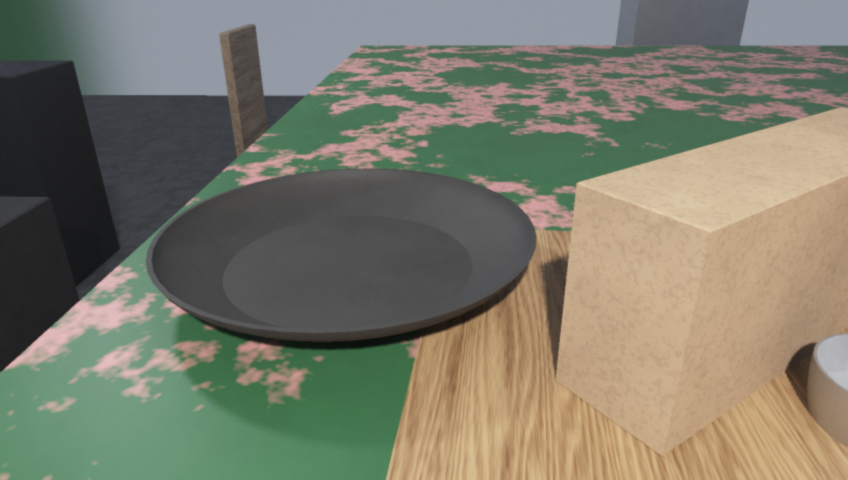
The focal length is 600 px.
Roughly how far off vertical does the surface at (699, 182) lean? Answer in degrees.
90
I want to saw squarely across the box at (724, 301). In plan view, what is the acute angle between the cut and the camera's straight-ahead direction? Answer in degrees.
35
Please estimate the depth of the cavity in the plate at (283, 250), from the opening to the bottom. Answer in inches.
1.0
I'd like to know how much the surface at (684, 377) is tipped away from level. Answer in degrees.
89
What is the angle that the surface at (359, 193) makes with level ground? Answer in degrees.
32
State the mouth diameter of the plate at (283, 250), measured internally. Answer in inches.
9.3
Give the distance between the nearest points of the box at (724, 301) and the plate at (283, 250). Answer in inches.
1.7
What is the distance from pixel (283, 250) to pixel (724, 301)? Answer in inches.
11.3
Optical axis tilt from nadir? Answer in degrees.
65
